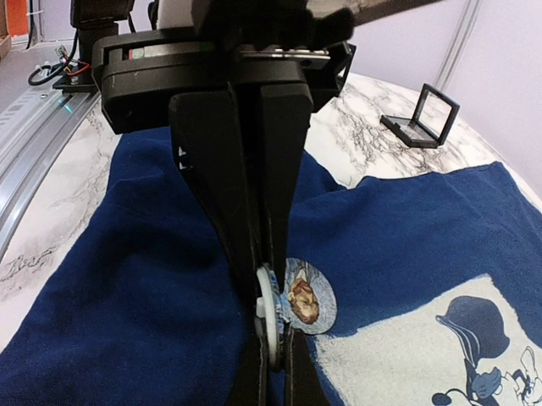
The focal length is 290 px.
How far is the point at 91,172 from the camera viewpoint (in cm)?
19.7

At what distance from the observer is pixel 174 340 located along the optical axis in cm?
11.9

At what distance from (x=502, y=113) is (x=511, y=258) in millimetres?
453

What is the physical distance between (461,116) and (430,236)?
0.58m

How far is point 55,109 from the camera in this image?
0.26 meters

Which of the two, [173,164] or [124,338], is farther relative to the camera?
[173,164]

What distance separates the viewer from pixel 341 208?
0.681ft

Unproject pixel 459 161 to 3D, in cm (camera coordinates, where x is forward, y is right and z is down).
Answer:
(36.4, 29.0, -5.9)

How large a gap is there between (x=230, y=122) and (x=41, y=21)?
0.70 m

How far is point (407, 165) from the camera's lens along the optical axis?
30.8cm

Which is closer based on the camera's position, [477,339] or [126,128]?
[126,128]

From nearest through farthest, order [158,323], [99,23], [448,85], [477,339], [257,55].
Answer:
1. [257,55]
2. [158,323]
3. [477,339]
4. [99,23]
5. [448,85]

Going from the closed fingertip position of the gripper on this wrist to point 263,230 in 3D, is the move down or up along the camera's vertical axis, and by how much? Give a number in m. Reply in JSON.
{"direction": "up", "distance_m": 0.041}

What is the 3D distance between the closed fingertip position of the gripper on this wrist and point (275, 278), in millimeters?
26

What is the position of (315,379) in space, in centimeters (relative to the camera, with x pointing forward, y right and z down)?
(6.4, 1.3, 4.5)

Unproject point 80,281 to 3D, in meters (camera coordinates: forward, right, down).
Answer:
(0.125, -0.093, 0.041)

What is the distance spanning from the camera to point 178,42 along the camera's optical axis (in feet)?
0.29

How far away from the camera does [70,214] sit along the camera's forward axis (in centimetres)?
16.6

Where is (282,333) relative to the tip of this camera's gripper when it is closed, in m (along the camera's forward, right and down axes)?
(-0.005, 0.005, -0.009)

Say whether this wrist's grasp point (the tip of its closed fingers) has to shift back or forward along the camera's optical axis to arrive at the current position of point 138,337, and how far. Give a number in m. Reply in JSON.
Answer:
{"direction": "forward", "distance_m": 0.023}

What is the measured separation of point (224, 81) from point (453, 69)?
2.621 feet

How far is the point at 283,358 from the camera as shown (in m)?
0.08

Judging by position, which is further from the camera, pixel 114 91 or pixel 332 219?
pixel 332 219

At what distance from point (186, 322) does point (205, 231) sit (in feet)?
0.18

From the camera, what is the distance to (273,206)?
10.2 centimetres

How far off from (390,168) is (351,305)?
7.33 inches

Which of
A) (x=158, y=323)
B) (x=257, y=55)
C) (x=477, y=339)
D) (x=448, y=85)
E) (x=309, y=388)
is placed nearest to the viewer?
(x=309, y=388)
